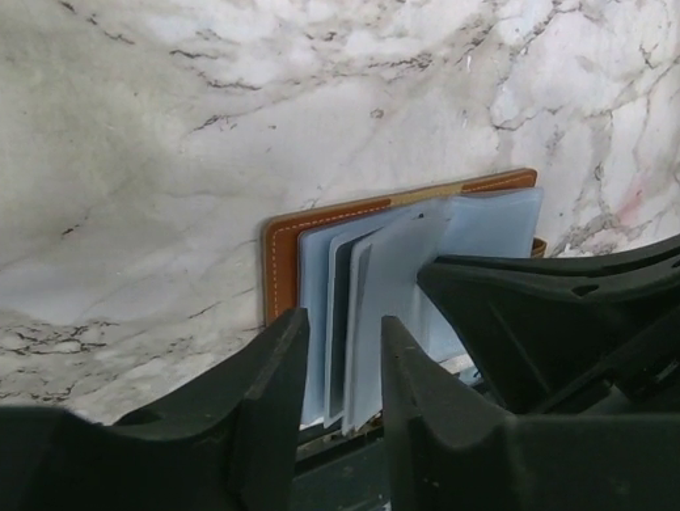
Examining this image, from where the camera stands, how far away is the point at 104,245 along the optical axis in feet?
0.522

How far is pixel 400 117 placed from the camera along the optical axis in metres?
0.206

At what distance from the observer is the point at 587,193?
1.035 ft

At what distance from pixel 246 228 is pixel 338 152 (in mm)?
45

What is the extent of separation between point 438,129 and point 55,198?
0.148 metres

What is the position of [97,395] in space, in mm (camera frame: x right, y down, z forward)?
(-83, 48, 177)

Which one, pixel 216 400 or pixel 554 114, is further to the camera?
pixel 554 114

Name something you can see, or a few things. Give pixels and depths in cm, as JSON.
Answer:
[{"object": "card holder", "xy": [282, 250], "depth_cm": 19.4}]

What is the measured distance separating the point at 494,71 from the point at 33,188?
0.185 m

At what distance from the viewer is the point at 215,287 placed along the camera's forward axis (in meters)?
0.188

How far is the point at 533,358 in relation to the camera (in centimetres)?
20.5

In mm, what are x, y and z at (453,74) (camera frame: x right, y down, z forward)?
(48, -76, 213)

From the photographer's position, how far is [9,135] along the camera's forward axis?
0.135m

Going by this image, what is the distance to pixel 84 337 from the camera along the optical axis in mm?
167

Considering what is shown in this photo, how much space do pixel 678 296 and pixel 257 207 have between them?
0.470 feet

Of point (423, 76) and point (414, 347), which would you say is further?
point (423, 76)

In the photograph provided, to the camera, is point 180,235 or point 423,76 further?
point 423,76

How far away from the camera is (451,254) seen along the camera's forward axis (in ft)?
0.791
